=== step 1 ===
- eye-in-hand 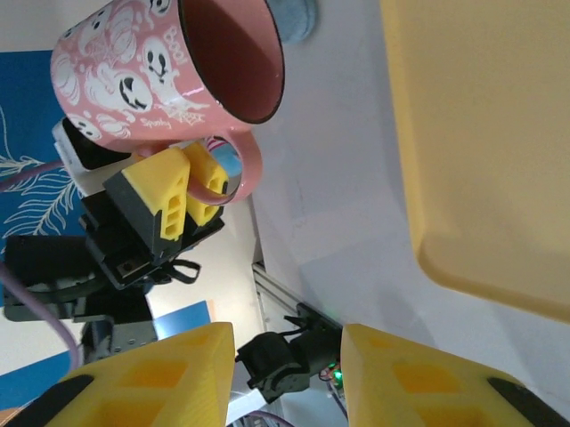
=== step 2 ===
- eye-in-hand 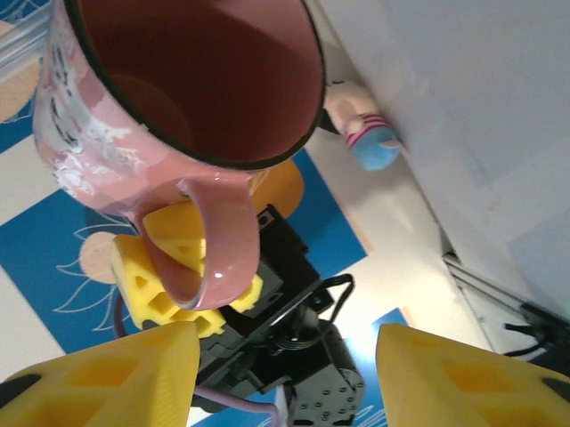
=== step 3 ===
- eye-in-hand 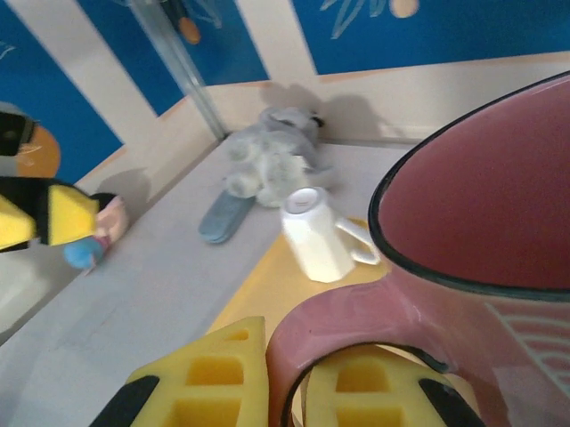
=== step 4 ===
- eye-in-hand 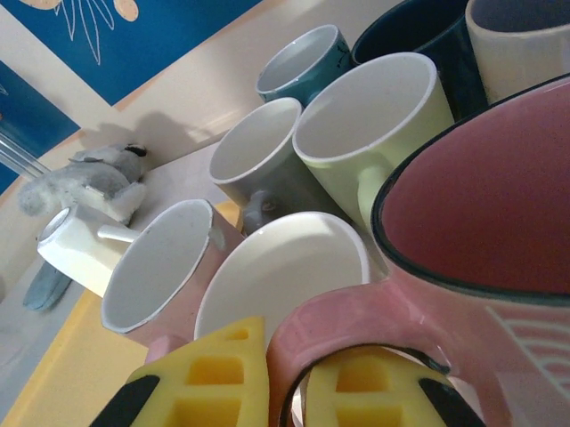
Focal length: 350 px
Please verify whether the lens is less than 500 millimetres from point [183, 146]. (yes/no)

no

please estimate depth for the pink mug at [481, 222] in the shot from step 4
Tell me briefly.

Estimated at 115 millimetres.

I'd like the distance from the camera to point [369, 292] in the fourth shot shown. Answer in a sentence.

I'd estimate 72 millimetres.

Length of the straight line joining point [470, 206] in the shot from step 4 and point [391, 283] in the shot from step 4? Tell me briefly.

Best guess: 58 millimetres.

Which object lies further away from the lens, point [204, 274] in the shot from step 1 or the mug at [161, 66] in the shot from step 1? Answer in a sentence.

It would be point [204, 274] in the shot from step 1.

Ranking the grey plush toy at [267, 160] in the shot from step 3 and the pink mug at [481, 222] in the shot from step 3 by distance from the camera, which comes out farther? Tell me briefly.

The grey plush toy, by depth.

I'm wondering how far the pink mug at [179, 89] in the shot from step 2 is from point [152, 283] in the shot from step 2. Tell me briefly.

Best guess: 113 millimetres.

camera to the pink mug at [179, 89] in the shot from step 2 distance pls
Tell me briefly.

196 millimetres from the camera.

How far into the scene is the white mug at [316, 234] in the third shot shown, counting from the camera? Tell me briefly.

Looks like 405 millimetres.

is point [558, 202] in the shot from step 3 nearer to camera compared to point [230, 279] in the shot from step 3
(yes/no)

yes

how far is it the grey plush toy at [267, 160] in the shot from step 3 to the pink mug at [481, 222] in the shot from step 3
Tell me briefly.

Close to 464 millimetres.

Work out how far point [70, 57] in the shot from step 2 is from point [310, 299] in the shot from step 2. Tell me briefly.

Estimated: 230 millimetres.

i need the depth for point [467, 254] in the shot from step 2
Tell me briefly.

Estimated at 556 millimetres.

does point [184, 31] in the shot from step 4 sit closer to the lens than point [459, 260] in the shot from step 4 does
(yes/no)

no

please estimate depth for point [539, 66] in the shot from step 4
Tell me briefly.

Approximately 124 millimetres.

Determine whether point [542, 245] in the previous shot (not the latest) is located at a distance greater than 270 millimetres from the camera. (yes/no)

no

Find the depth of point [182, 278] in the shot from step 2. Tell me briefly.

Maybe 142 millimetres.

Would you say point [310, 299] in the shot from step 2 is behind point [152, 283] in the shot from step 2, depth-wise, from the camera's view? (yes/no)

yes

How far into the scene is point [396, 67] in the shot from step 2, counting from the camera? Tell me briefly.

Looks like 437 millimetres.

